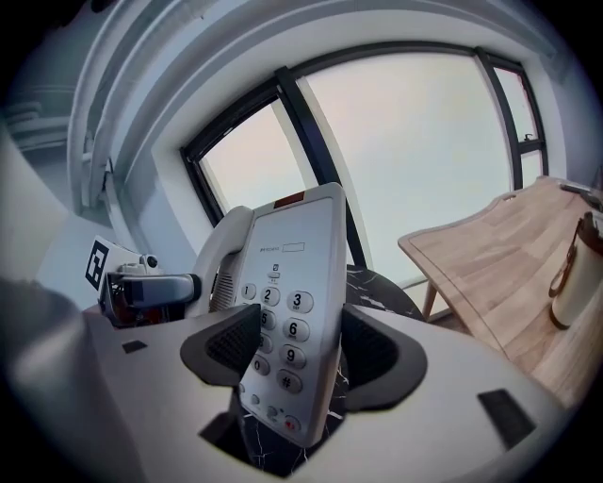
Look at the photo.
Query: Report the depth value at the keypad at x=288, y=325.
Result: 8.6 centimeters.
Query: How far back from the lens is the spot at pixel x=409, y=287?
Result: 96.8 centimeters.
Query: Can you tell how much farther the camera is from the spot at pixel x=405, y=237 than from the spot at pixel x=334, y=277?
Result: 40.7 centimeters.
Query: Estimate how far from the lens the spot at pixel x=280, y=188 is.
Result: 91.0 centimeters.
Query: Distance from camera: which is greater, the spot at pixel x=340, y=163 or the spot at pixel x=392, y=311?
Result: The spot at pixel x=340, y=163.
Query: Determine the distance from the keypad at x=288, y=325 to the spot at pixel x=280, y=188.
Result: 92.3 centimeters.
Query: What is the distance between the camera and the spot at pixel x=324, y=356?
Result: 7.2 centimeters.
